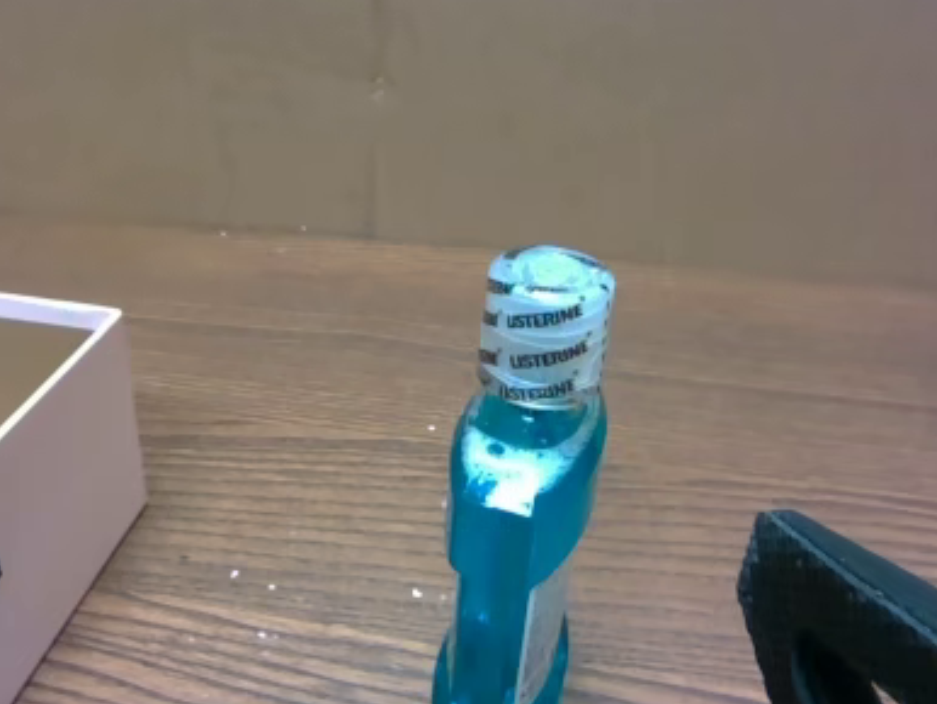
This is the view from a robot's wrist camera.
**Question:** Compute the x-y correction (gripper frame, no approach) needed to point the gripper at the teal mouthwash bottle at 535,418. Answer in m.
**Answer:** Right: 0.043 meters and down: 0.043 meters.

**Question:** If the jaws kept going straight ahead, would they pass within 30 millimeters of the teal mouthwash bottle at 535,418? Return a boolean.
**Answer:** False

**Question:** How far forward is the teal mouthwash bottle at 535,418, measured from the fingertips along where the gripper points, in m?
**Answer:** Approximately 0.089 meters.

